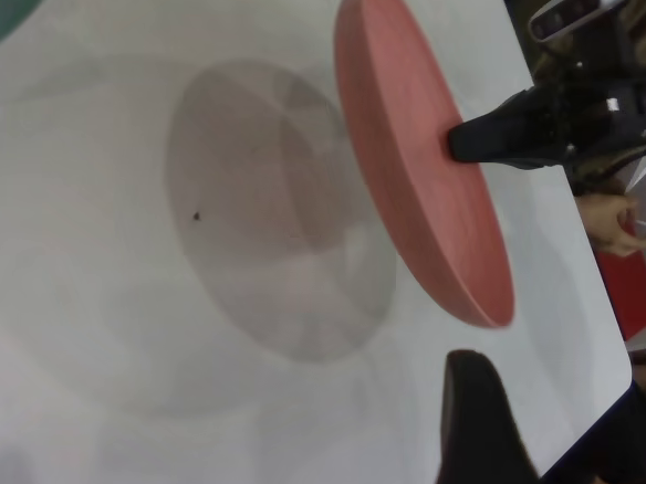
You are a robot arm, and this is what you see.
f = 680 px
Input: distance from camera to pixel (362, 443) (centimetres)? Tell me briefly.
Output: Looks like 34.5 cm.
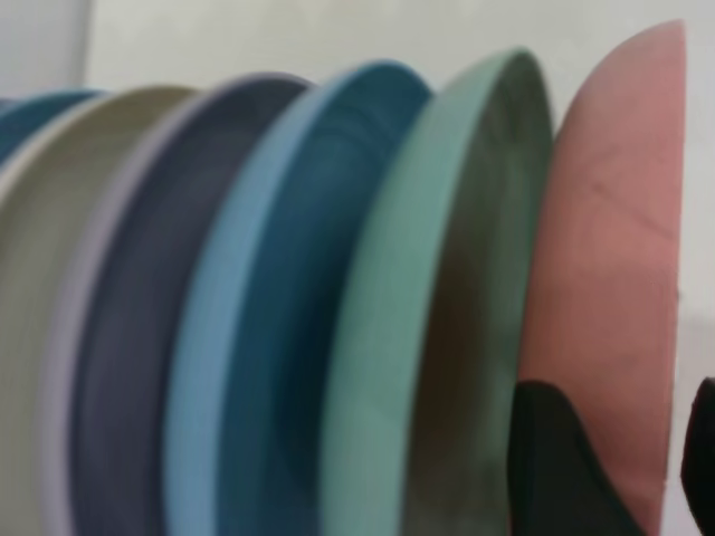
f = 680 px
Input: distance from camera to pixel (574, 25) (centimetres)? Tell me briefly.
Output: Looks like 32.1 cm.
